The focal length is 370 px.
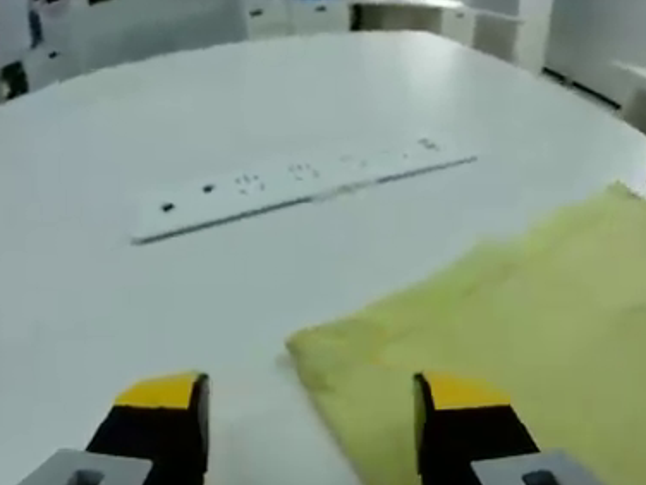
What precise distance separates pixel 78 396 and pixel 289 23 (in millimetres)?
2207

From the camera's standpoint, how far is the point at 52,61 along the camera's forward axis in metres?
1.404

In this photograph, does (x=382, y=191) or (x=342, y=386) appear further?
(x=382, y=191)

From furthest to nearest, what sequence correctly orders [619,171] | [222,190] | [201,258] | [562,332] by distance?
1. [619,171]
2. [222,190]
3. [201,258]
4. [562,332]

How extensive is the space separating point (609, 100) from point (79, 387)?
498.5 centimetres

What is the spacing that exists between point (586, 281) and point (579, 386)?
8.1cm

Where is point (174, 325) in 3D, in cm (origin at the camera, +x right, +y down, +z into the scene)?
(-7.5, 4.3, 17.2)

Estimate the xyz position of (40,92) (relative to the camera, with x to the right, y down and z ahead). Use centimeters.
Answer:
(-58.3, -30.2, 53.6)

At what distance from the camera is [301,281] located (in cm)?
19.9

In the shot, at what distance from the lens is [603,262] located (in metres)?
0.203

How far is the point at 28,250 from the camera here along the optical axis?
204 millimetres

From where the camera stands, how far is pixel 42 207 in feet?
0.801

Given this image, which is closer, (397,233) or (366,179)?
(397,233)

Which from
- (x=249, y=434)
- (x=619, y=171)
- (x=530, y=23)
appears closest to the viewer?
(x=249, y=434)

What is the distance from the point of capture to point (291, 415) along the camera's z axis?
0.463 feet

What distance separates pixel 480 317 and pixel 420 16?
2.944m

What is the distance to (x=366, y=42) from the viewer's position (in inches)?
27.59

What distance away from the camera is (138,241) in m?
0.218

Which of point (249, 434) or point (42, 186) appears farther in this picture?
point (42, 186)

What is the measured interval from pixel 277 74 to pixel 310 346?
0.445 meters

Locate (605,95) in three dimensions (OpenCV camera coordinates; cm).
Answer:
(345.9, -169.7, 315.5)

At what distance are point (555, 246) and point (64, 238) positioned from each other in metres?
0.348

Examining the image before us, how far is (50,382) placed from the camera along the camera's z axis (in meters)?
0.136
